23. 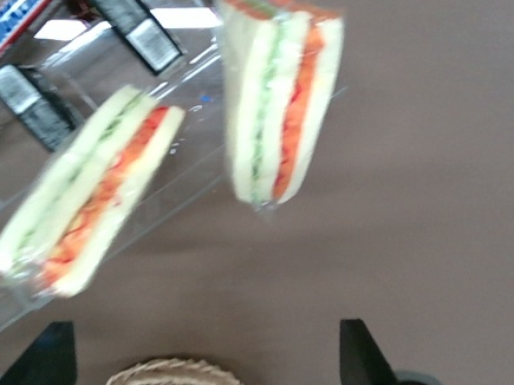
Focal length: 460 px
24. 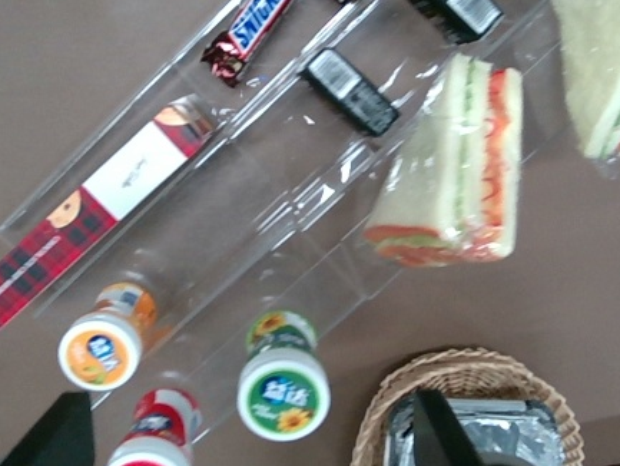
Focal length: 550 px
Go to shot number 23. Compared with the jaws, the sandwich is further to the left in the image.
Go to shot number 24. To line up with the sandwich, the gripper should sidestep right.
